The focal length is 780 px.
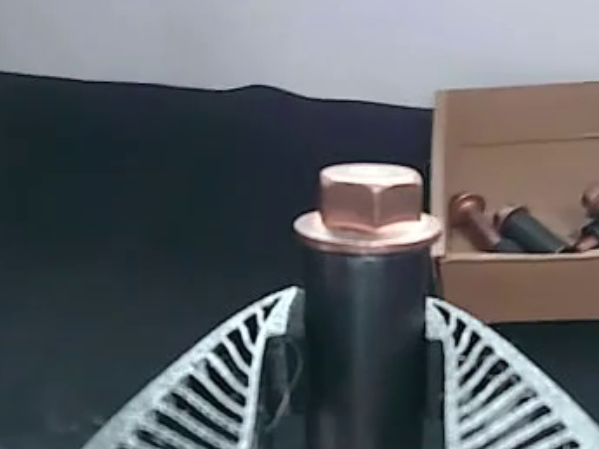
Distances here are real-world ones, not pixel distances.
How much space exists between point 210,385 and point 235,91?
0.485m

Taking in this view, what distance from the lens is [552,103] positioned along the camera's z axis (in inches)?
16.69

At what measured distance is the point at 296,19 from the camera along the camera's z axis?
0.515 metres

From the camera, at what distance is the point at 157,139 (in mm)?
538

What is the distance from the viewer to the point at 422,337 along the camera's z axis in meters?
0.122

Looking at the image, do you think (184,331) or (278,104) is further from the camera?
(278,104)

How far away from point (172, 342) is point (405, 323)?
0.908 feet

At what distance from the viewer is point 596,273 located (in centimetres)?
30.8

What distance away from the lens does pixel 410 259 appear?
115 millimetres

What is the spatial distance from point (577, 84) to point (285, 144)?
0.617 feet

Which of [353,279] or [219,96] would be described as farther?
[219,96]

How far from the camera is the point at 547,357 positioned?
33.0 cm

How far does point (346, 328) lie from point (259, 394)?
0.017 metres

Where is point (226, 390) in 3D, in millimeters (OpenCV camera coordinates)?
(-10, 22, 109)

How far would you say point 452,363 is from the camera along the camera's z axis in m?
0.113

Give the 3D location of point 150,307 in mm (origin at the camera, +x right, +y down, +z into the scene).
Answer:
(-73, 41, 405)

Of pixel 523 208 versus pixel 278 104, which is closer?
pixel 523 208
